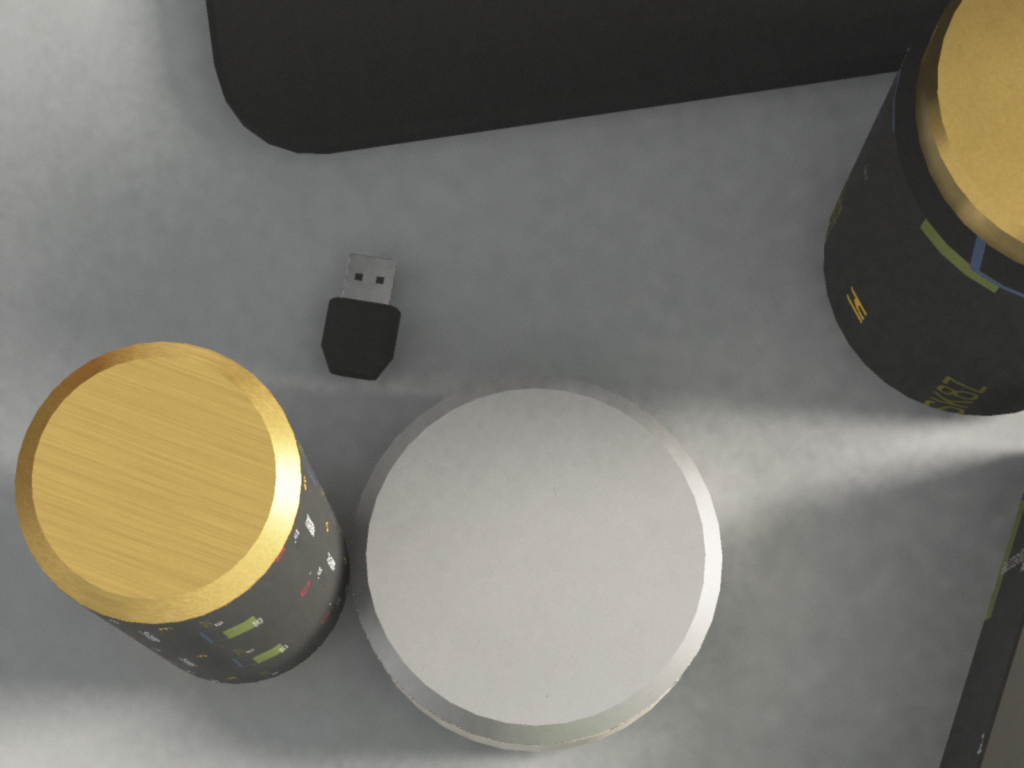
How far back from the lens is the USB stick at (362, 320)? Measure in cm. 54.6 cm from the camera.
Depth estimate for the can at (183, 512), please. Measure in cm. It's roughly 41.0 cm from the lens.
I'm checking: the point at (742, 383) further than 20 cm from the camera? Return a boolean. true
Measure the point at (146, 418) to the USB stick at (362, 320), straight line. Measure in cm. ~13.7 cm
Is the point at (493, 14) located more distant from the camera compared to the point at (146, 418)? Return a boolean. true
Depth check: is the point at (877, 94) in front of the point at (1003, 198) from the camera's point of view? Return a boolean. false
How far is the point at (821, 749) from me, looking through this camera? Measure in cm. Maybe 53.3 cm.
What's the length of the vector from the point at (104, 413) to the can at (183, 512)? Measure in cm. Estimated: 2.4 cm.
